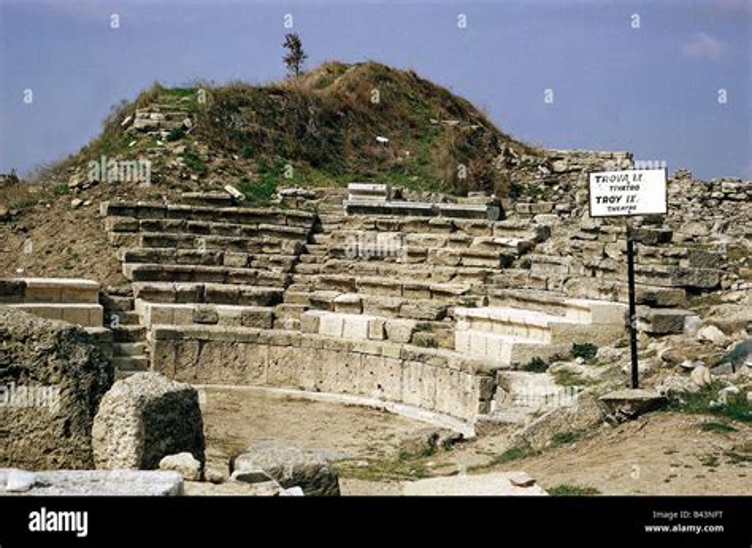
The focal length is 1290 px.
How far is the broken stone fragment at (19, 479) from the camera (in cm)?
861.3
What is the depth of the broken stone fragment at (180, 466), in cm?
975.0
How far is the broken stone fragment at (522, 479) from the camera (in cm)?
1035.5
